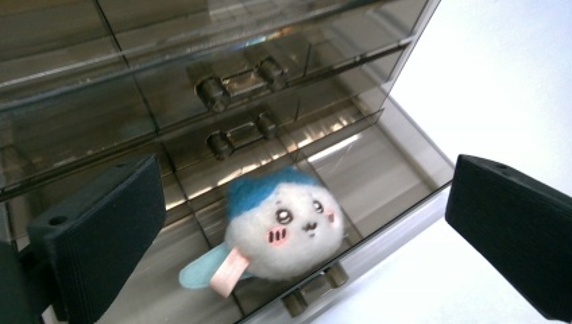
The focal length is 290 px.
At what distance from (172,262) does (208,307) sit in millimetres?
31

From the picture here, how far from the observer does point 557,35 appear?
31.7 cm

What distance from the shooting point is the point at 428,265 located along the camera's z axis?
0.559 ft

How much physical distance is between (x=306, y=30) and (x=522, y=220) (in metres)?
0.096

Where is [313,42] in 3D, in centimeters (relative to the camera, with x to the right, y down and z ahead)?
(1.3, -5.2, 12.7)

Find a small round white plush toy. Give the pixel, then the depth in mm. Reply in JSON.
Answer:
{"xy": [288, 234], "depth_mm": 132}

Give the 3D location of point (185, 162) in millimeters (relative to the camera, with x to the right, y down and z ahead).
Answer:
(-48, 1, 143)

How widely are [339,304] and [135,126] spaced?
13.2cm

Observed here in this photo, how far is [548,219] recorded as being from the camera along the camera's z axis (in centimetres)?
6.4

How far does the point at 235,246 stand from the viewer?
13.2 centimetres

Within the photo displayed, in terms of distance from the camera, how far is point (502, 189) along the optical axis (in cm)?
7.4

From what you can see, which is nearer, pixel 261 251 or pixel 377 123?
pixel 261 251

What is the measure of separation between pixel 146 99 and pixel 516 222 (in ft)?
0.382

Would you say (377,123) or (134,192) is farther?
(377,123)

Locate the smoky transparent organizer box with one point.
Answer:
[406,143]

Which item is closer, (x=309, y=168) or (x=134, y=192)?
(x=134, y=192)

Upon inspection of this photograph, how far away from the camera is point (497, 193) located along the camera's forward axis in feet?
0.249

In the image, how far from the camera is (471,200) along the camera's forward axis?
84mm

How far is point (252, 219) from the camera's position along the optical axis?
13.3cm
